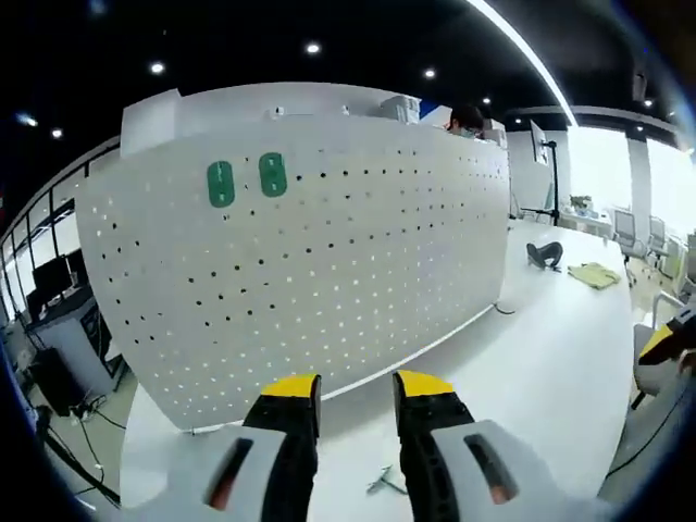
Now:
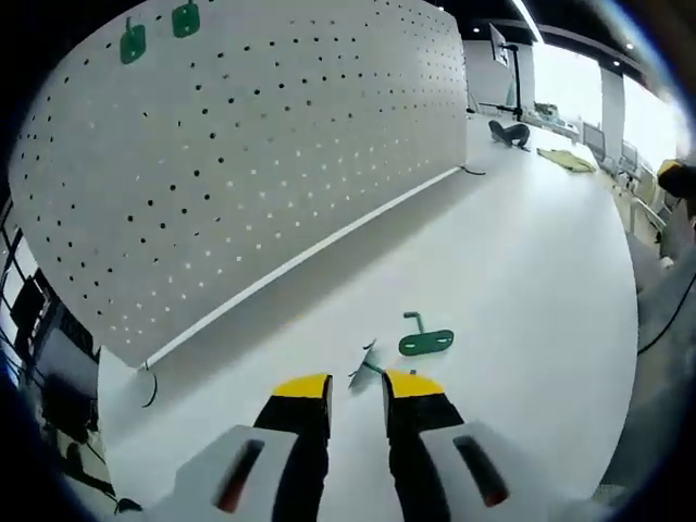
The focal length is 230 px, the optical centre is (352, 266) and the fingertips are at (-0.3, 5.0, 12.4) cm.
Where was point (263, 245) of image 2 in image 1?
[312, 354]
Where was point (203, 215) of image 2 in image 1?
[266, 321]
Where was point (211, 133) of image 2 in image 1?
[285, 254]
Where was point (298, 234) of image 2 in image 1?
[344, 355]
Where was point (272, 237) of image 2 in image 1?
[321, 349]
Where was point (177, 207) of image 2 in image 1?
[244, 307]
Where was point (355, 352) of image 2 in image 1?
[376, 469]
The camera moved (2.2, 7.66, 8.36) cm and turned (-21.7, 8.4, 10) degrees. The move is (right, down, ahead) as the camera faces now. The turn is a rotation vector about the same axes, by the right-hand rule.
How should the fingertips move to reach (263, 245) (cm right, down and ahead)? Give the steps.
In image 1: (312, 354)
Lens distortion: too large to triangulate
Depth by eye ≈ 24.2 cm
Right of the camera ≈ -9.9 cm
Down from the camera ≈ -2.3 cm
From the fingertips = (right, down, depth) - fingertips = (-9.9, -2.3, 24.2) - (-0.3, 5.0, 12.4) = (-9.6, -7.3, 11.8) cm
Would the fingertips close on that exact spot? no
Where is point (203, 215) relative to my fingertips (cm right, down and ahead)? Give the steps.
In image 1: (266, 321)
Lens distortion: too large to triangulate
Depth by eye ≈ 18.2 cm
Right of the camera ≈ -14.2 cm
Down from the camera ≈ -4.8 cm
From the fingertips = (right, down, depth) - fingertips = (-14.2, -4.8, 18.2) - (-0.3, 5.0, 12.4) = (-13.9, -9.8, 5.8) cm
Would the fingertips close on that exact spot? no
